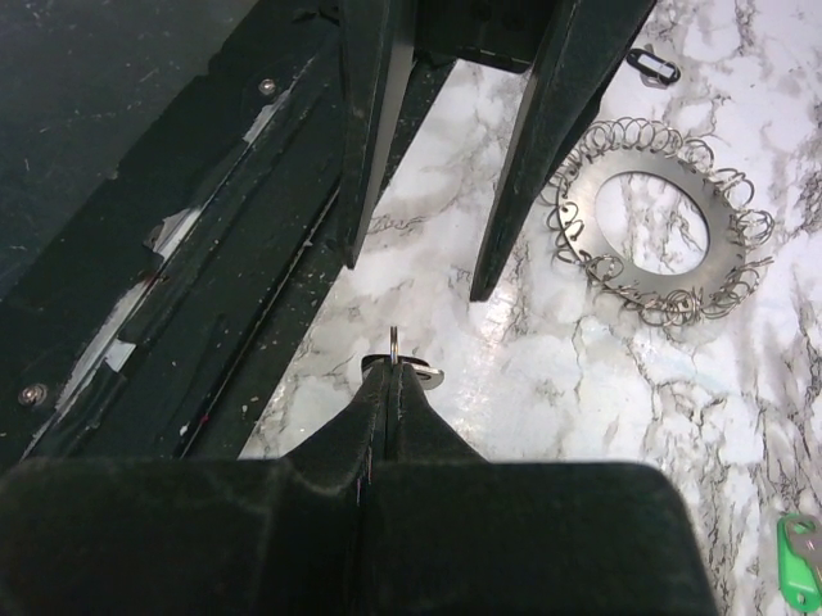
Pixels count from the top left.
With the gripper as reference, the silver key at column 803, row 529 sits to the right.
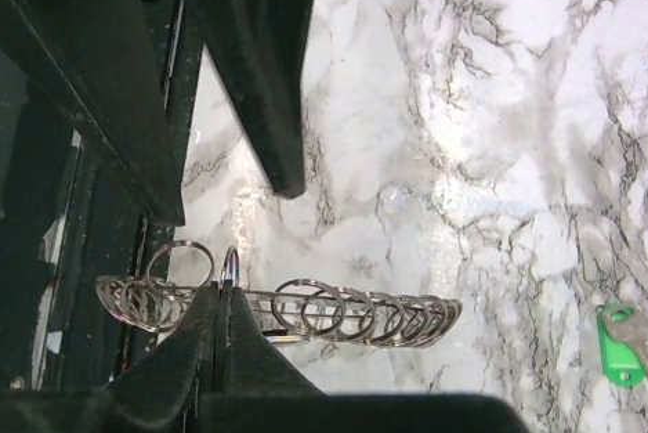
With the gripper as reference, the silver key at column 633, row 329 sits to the right.
